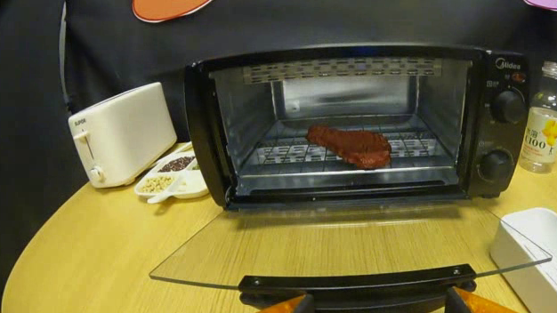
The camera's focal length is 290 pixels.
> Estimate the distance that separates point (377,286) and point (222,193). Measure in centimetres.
~21.8 cm
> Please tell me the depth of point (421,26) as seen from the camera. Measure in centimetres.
~50.2 cm
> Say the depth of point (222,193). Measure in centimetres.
~31.7 cm
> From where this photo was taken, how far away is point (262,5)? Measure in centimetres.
~54.5 cm
